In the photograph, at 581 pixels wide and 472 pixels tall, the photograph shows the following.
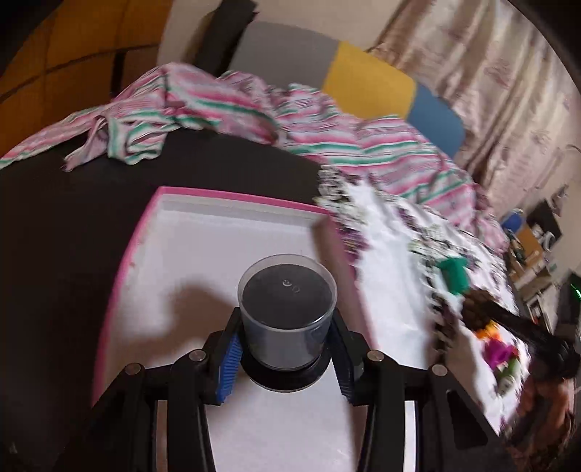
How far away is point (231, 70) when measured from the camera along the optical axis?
0.64 metres

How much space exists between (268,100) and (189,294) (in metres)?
0.69

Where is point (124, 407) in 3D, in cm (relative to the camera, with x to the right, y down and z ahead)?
(-5.0, 4.8, 4.3)

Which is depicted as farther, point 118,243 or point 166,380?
point 118,243

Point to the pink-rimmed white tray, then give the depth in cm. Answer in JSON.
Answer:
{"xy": [203, 232], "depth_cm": 21.1}

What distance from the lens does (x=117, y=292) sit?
0.406 feet

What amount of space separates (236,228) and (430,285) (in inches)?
10.99

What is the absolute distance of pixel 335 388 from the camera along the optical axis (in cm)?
15.1

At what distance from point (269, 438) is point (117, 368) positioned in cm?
11.9

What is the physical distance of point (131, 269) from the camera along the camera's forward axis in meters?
0.15

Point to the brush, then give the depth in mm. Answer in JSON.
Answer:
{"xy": [474, 309], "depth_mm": 209}

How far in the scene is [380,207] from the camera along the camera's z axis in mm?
361

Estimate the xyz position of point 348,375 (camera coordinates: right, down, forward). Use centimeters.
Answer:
(2.4, 4.6, 7.3)

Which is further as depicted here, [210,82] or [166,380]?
[210,82]

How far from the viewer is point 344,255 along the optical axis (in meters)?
0.21

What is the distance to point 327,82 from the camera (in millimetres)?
665

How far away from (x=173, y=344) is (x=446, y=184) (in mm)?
801

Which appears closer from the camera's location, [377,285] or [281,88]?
[377,285]

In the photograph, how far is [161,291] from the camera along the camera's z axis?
0.529 ft
